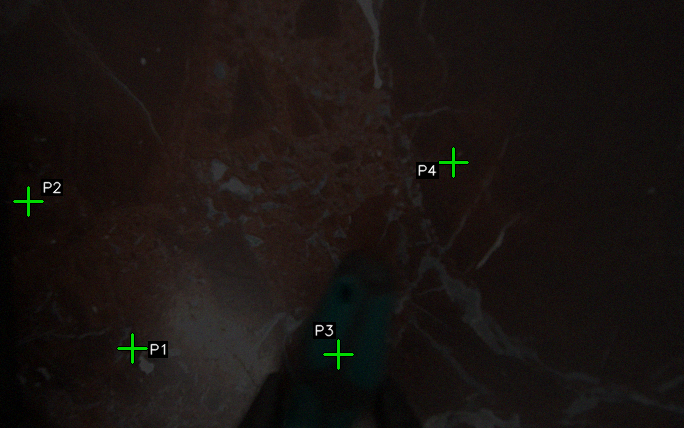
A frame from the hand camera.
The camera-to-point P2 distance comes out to 10cm.
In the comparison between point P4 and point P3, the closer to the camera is point P3.
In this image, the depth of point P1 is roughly 10cm.
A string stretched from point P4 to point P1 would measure 13cm.
